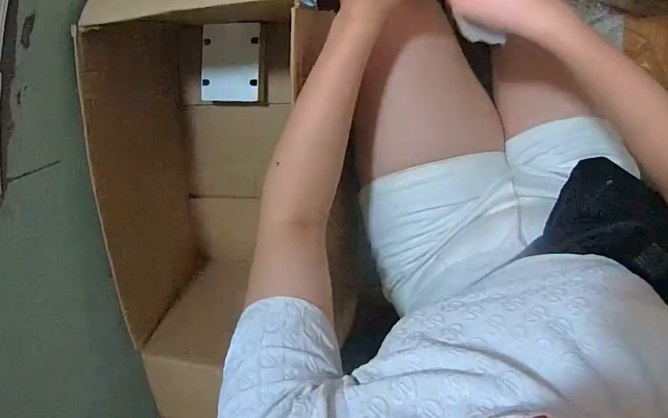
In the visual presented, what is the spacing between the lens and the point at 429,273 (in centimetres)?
44.0

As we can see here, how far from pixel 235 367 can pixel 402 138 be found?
0.303m

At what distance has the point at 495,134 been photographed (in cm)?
48.6

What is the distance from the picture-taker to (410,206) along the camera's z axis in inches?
18.35

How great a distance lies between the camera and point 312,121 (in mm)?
370

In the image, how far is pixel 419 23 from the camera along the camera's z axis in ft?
1.390

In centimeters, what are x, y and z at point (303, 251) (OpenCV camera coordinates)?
(-2.7, 3.8, 37.0)

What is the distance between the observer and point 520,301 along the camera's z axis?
0.254 meters

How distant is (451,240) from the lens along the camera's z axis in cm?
43.8

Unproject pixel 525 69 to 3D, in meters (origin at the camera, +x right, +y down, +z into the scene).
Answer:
(0.240, -0.171, 0.460)

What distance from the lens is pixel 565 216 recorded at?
1.172ft

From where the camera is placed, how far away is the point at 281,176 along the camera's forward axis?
379 millimetres

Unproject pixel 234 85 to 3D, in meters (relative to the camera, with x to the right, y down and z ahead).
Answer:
(-0.173, -0.203, 0.668)
